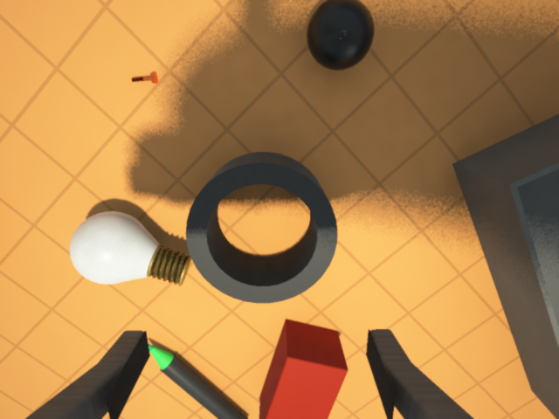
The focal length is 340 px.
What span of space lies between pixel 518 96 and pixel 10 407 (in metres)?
0.533

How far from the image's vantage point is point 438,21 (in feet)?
0.779

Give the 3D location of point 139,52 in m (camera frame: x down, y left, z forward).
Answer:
(-0.111, 0.099, 0.241)

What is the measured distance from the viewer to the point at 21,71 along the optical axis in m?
0.244

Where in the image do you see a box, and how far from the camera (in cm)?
(303,374), 26.9 cm

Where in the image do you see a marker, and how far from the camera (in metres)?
(195, 385), 0.314 metres

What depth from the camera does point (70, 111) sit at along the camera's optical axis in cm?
25.3

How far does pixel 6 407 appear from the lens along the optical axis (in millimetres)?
339

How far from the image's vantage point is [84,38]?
0.238 meters

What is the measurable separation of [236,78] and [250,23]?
0.123 feet

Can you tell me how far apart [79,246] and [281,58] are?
7.55 inches

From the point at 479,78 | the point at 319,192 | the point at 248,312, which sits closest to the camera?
the point at 319,192

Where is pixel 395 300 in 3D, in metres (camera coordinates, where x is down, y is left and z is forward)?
(0.082, -0.104, 0.306)

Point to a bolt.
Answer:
(145, 78)

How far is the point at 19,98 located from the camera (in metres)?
0.250

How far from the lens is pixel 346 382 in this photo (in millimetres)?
335

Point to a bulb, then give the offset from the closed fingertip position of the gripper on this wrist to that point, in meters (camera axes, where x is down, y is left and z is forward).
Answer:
(123,251), offset (-0.023, 0.100, 0.104)

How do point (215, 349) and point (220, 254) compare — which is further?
point (215, 349)

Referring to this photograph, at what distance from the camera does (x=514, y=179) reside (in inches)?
8.10

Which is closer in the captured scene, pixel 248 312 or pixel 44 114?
pixel 44 114

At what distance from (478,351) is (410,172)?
0.635 feet

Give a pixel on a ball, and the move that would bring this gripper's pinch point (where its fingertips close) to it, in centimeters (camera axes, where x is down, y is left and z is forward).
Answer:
(340, 33), offset (-15.6, -4.4, 6.8)
